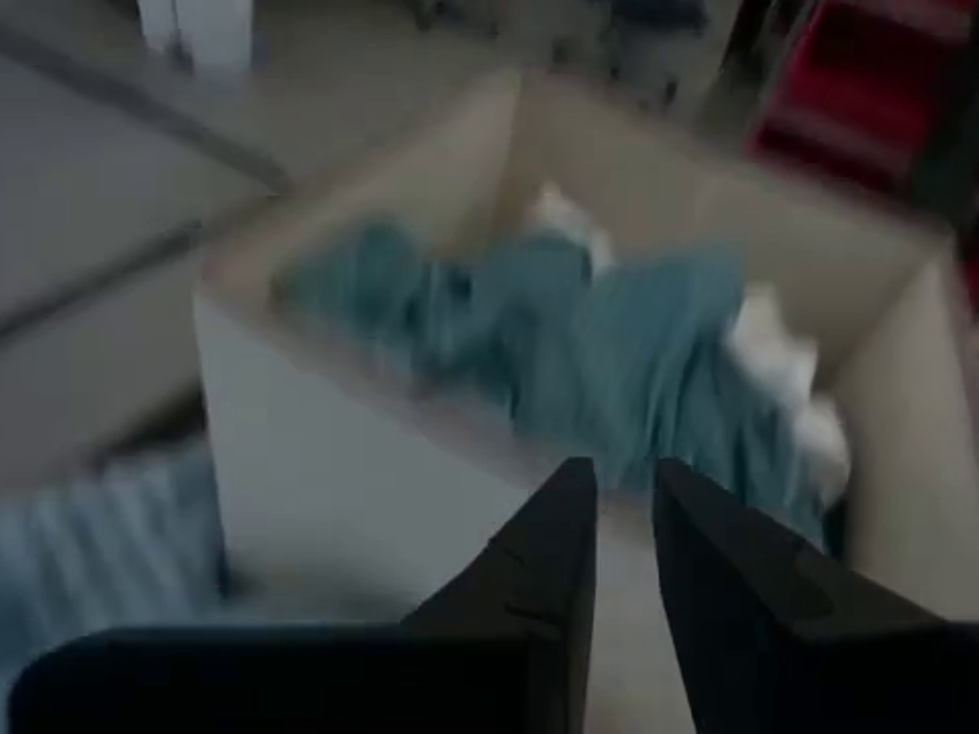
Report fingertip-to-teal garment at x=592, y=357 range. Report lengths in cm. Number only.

18.4

